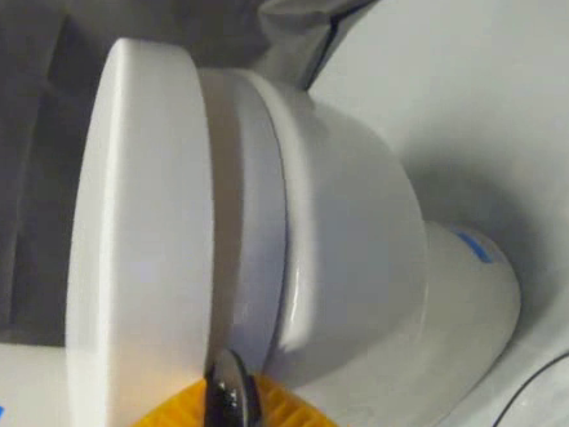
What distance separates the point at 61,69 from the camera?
795mm

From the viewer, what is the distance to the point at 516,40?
512 mm

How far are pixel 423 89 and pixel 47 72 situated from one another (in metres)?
0.798

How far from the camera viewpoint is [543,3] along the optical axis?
46.1 cm

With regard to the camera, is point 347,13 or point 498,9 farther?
point 347,13

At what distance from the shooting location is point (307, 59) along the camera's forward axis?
0.949 meters

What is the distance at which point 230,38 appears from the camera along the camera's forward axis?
0.911 m

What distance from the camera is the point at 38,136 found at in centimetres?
83.3

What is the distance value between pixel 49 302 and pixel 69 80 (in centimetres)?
69.6

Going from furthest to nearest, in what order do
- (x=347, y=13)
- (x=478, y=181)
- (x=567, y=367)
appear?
(x=347, y=13), (x=478, y=181), (x=567, y=367)

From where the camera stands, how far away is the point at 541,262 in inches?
16.89

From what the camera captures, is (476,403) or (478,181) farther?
(478,181)

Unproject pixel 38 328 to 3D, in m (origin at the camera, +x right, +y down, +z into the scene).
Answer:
(-0.706, 0.388, 1.011)

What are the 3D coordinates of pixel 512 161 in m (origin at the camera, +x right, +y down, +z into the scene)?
(0.311, -0.079, 0.497)

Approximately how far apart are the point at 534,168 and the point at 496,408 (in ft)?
1.131

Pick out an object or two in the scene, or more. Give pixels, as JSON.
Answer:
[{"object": "bowl", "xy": [352, 235]}, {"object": "seat", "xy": [243, 223]}]

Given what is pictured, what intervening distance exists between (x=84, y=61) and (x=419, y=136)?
74.2cm

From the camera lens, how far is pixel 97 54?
32.36 inches
